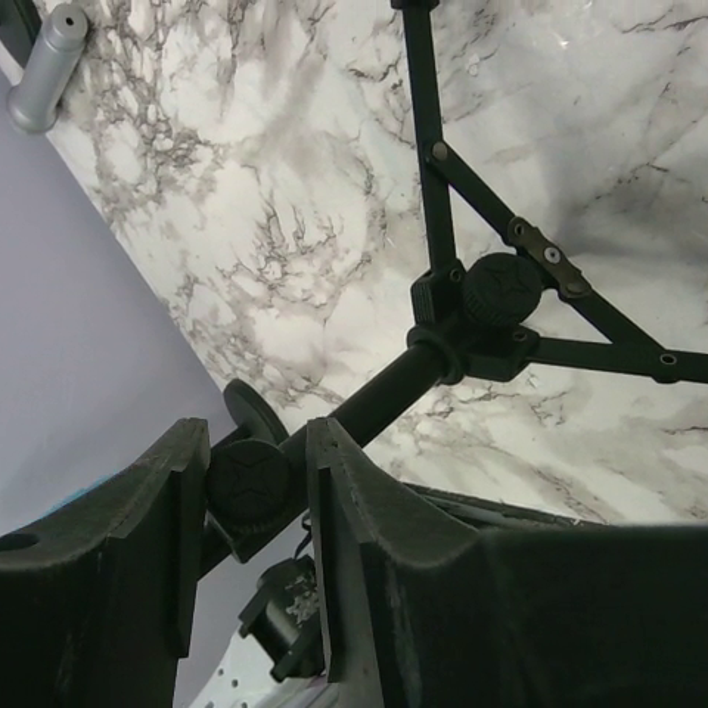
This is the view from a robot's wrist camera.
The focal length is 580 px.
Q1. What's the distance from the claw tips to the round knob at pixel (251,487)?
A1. ~0.6 in

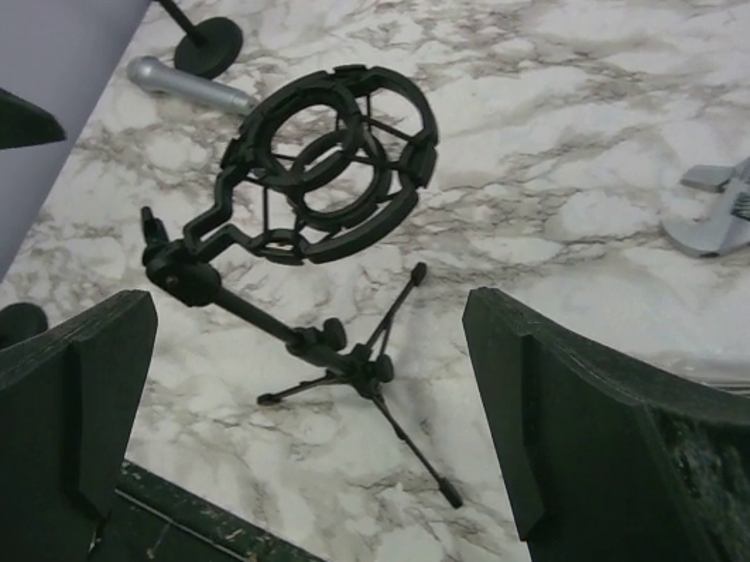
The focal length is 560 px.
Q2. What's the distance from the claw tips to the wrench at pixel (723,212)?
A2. ~16.0 in

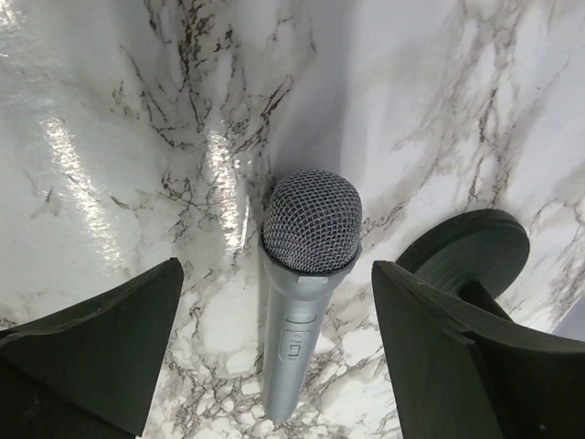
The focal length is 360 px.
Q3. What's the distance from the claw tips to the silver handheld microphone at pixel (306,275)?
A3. ~0.5 in

